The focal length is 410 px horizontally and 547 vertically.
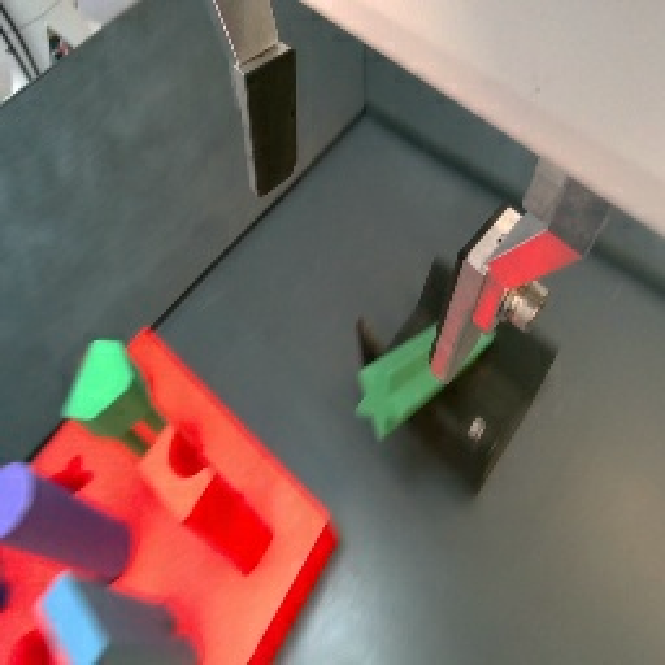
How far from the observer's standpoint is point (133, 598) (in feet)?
0.785

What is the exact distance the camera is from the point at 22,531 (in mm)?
219

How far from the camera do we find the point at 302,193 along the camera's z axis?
50.0cm

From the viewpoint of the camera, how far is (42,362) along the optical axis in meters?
0.405

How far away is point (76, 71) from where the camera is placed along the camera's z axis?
405 mm

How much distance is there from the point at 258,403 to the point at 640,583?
31.4 centimetres

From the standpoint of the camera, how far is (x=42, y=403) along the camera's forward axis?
40.7 centimetres

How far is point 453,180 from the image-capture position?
46.7 centimetres

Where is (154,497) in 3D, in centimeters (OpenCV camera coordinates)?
(-13.3, 9.5, 31.6)

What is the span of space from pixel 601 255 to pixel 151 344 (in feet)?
1.430

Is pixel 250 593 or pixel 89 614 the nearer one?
pixel 89 614

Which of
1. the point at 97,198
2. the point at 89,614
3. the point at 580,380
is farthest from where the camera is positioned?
the point at 97,198

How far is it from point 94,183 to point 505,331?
41.3 cm

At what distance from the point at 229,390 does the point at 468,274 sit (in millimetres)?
330

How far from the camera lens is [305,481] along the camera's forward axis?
1.154ft

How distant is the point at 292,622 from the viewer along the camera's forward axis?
304mm

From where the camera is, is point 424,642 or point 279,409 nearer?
point 424,642

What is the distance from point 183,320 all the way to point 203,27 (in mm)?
246

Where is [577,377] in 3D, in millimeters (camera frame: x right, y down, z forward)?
(218, 27, 347)

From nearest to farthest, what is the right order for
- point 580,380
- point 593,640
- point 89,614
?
1. point 89,614
2. point 593,640
3. point 580,380

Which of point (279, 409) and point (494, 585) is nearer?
point (494, 585)

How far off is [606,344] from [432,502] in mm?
190

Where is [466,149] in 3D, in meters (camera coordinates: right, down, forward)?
(0.160, -0.158, 0.458)
